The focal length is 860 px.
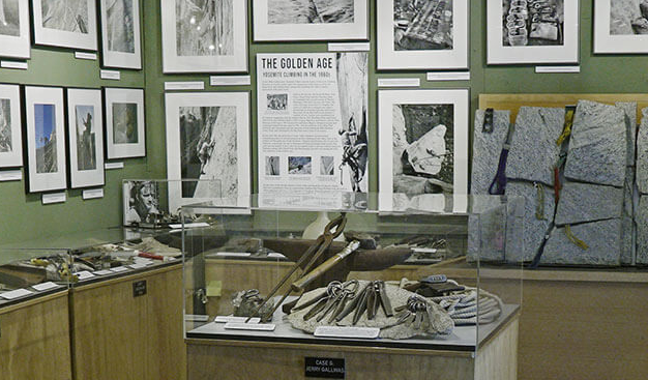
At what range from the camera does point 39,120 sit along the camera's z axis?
4920 millimetres

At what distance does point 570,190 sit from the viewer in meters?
5.15

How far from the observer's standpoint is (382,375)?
3116 mm

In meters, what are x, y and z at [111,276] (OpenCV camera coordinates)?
(-1.17, 0.48, 4.70)

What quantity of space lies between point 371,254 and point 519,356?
2.28m

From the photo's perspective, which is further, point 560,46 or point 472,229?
point 560,46

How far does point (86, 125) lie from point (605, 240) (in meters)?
3.24

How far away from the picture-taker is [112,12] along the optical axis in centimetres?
558

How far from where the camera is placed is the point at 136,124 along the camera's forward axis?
19.2 ft

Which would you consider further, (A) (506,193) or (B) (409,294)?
(A) (506,193)

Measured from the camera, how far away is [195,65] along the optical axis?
5915mm

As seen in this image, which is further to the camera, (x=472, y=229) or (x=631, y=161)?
(x=631, y=161)

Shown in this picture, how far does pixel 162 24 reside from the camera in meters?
5.93

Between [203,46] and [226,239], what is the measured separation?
2939mm

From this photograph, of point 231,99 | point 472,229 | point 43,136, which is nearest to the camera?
point 472,229

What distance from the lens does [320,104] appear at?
5829mm

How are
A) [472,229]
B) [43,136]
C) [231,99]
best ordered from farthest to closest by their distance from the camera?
[231,99], [43,136], [472,229]

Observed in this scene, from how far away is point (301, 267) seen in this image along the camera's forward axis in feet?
10.7

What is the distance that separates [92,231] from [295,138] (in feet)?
4.92

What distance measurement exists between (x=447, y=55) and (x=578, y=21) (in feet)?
2.78

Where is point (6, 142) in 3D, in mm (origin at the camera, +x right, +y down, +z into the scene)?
(-1752, -263, 4678)

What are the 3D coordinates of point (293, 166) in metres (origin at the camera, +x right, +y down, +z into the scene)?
(-0.21, -0.16, 5.91)

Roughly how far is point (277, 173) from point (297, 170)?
139 millimetres
